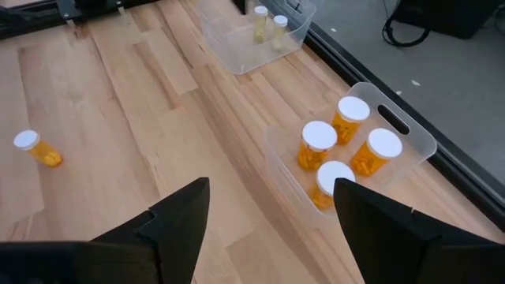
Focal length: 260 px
[request] What's the distance between the gripper's fingertips and the white cap at (x=318, y=132) in cm?
[reply] 24 cm
[request] What's the along-axis gap between the gripper tips and the bottle at (x=28, y=142) in cm?
[reply] 21 cm
[request] What side-to-side motion aligns the claw with the bottle at (x=28, y=142) in cm?
[reply] 29 cm to the left
